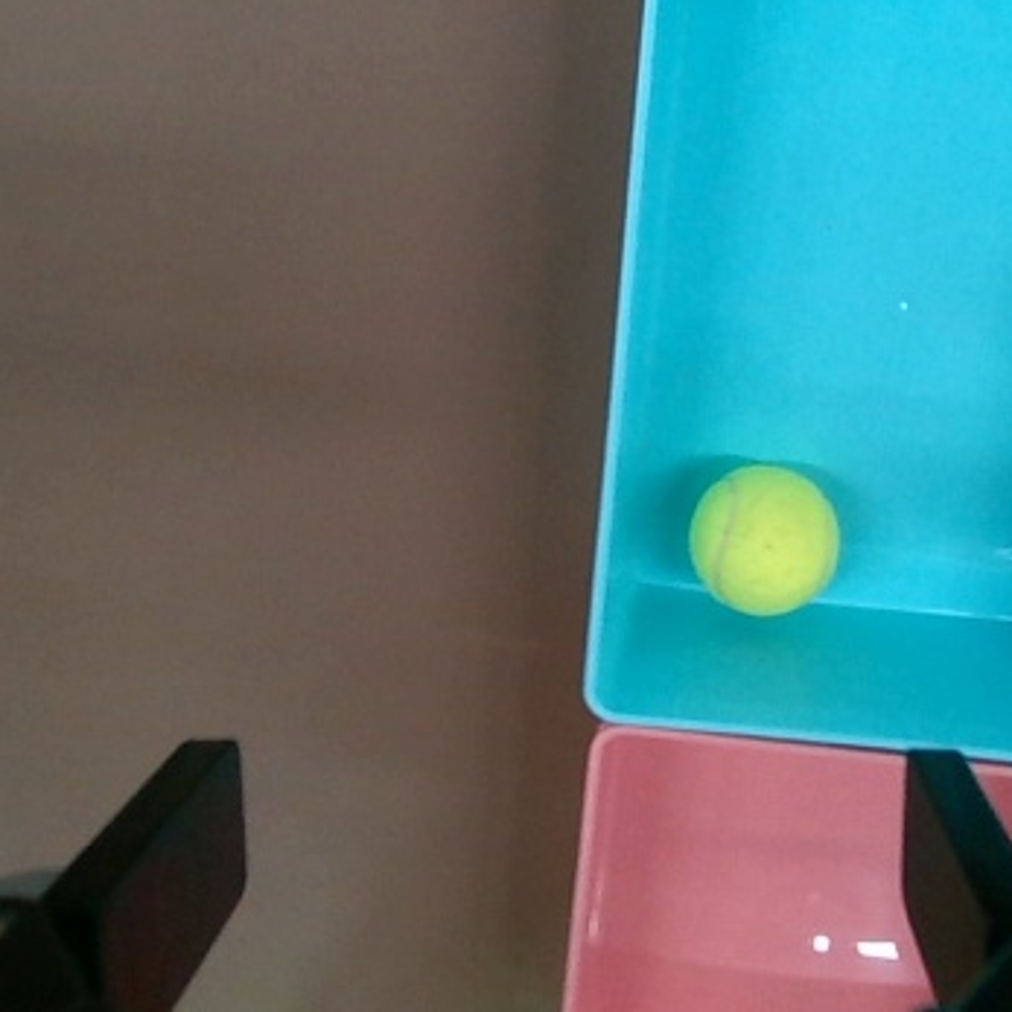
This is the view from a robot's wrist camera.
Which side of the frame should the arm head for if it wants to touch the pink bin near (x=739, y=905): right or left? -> right
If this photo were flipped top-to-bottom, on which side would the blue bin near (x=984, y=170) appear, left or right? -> right
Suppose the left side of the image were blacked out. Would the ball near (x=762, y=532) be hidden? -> no
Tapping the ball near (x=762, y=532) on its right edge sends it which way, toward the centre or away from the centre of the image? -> toward the centre
